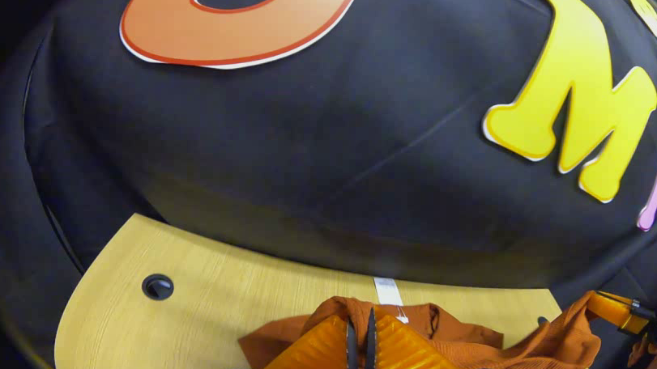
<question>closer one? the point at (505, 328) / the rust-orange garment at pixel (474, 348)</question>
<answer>the rust-orange garment at pixel (474, 348)</answer>
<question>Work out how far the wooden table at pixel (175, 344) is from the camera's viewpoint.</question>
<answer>around 23.4 cm</answer>
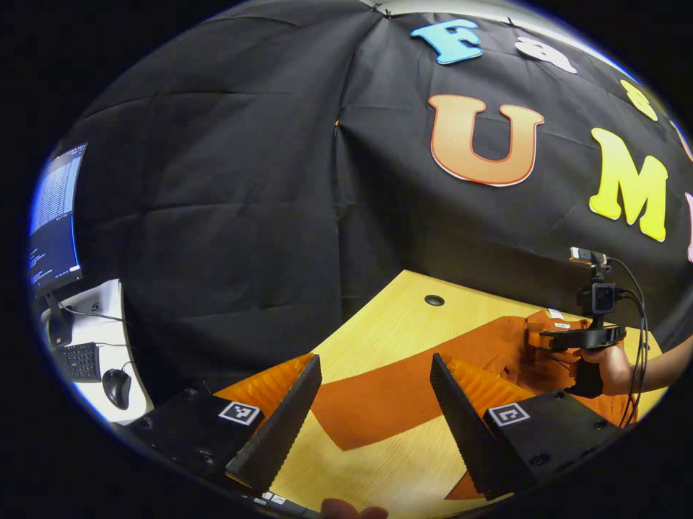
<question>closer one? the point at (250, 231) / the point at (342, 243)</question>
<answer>the point at (250, 231)</answer>
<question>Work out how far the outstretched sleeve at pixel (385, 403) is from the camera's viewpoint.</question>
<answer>around 25.8 cm</answer>
